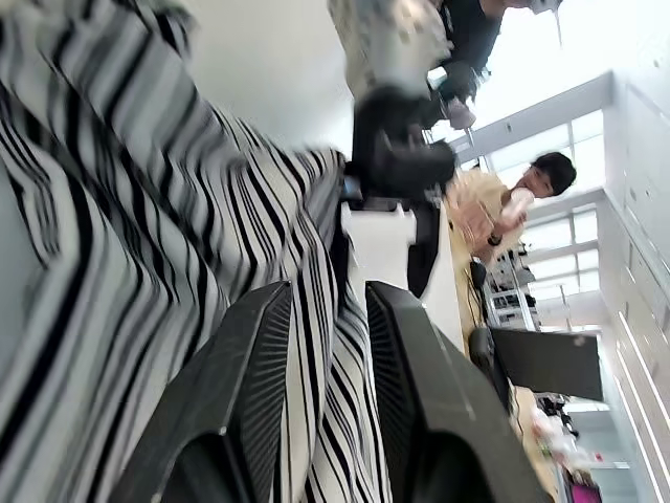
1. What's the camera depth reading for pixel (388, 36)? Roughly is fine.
approx. 20 centimetres
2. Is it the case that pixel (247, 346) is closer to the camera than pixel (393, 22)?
yes
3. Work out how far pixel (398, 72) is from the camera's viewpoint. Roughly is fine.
approx. 20 centimetres
